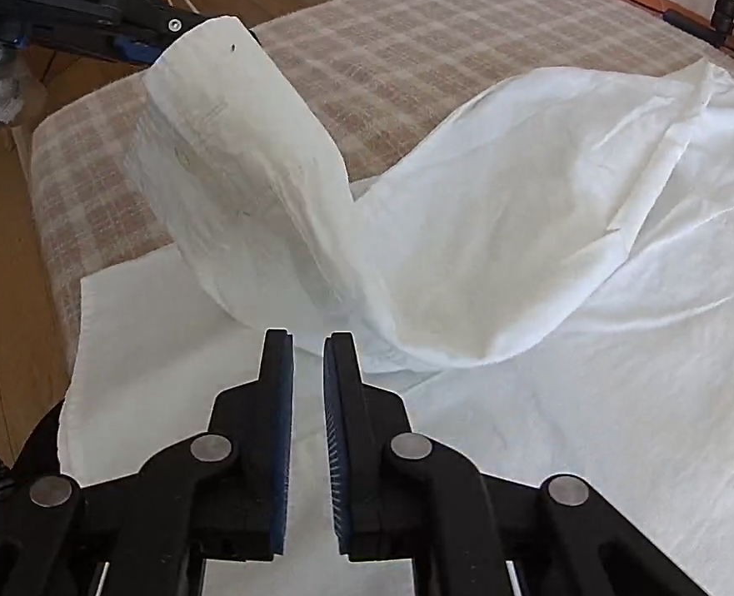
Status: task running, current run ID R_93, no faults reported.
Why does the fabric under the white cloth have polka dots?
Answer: It doesn't have polka dots; the fabric under the white cloth has a checked pattern.
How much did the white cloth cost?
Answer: I can't tell what the cloth cost just by looking at it.
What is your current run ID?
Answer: My current run ID is R_93.
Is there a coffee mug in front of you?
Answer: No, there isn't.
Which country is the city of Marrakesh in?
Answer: Morocco.
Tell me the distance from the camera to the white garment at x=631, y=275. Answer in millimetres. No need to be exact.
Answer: 214 mm
